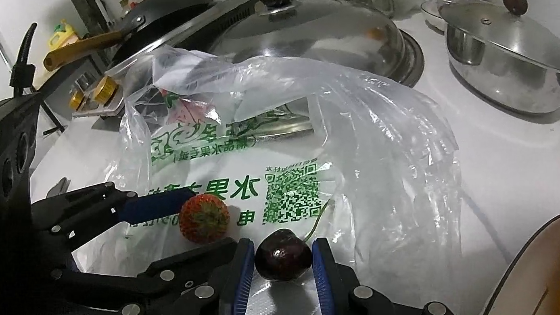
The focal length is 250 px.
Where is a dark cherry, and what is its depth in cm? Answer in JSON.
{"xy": [282, 257], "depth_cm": 11.4}
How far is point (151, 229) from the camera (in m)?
0.189
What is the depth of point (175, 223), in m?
0.185
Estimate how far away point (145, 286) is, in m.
0.092
